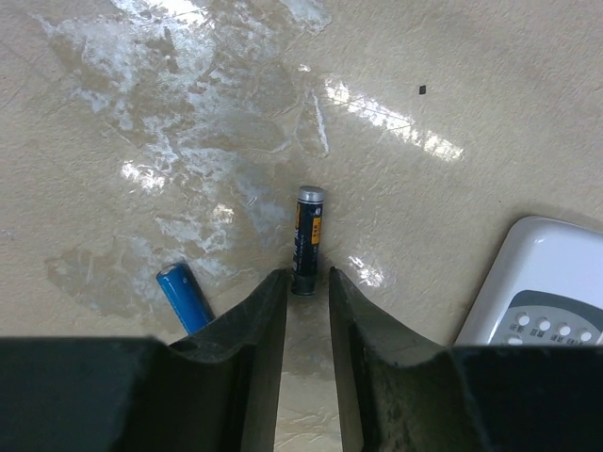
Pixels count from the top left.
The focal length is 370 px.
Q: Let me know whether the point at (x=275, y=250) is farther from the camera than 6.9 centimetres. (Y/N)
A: Y.
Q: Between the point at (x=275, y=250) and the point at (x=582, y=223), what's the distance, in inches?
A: 5.0 inches.
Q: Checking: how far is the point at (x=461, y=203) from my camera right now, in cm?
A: 14.6 centimetres.
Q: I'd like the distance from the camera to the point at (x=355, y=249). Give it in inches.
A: 5.9 inches.
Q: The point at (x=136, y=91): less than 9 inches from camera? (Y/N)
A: Y.
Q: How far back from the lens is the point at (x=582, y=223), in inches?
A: 6.0 inches.
